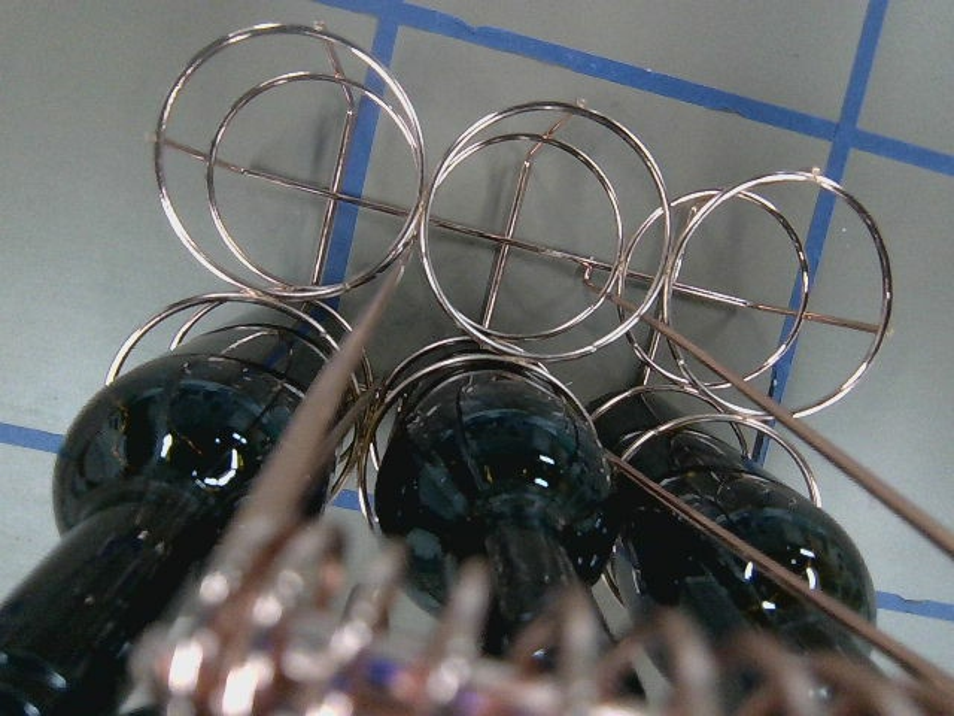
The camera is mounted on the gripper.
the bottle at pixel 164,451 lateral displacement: left by 0.089 m
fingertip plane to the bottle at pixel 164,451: 0.013 m
